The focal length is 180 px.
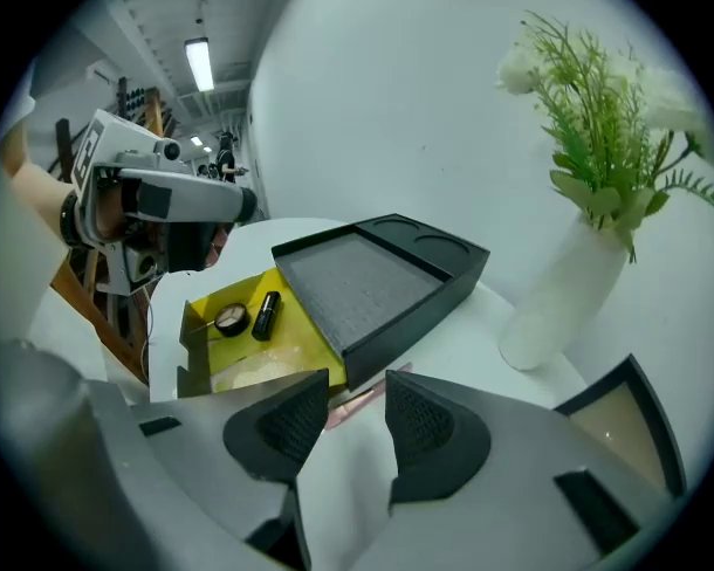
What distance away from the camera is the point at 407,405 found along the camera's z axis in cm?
8.9

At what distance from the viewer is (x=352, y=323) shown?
0.492 ft

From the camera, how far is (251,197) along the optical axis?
9.9cm

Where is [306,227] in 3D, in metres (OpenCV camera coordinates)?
(-0.156, -0.178, 0.519)

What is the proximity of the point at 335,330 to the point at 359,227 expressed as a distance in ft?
0.661

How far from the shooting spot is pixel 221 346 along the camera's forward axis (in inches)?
7.56

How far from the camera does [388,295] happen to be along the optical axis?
17.8cm

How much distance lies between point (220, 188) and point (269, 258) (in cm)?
32.6

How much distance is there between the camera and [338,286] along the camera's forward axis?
0.191m

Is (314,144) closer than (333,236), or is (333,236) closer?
(333,236)

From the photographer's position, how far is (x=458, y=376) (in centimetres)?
16.4

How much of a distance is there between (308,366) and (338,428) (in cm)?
7.1

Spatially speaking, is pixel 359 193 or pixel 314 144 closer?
pixel 359 193

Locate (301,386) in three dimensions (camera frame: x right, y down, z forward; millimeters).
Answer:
(-30, 55, 86)

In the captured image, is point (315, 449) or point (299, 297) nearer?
point (315, 449)

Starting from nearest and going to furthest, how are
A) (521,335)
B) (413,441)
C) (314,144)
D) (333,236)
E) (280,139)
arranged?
(413,441)
(521,335)
(333,236)
(314,144)
(280,139)

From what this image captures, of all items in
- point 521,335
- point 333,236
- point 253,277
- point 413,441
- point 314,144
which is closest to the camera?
point 413,441

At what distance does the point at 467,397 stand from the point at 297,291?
172 millimetres

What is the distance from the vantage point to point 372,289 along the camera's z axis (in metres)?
0.186

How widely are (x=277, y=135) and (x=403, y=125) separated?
1.293 m

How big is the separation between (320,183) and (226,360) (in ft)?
2.568

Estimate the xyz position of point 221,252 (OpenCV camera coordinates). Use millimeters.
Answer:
(-380, -94, 424)

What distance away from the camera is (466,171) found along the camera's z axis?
0.249m
